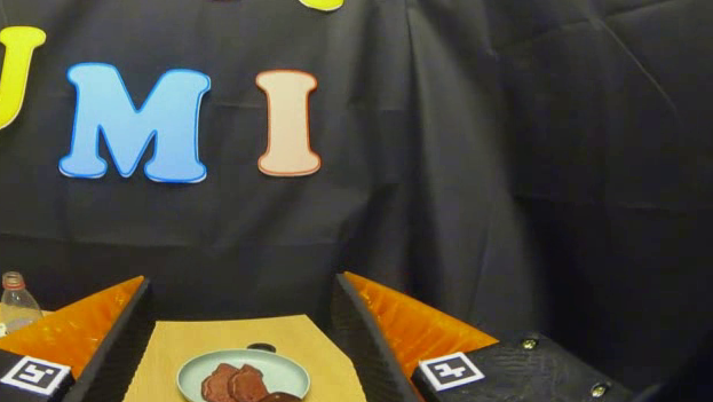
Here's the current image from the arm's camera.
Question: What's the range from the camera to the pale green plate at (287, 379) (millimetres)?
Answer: 528 millimetres.

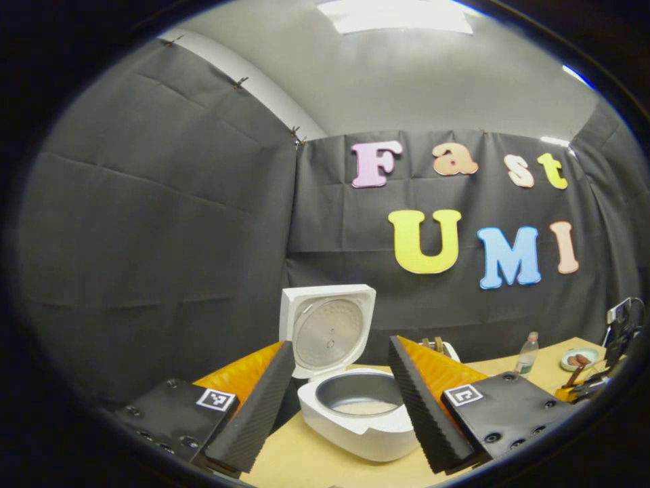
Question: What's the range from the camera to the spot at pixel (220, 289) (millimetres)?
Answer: 715 millimetres.

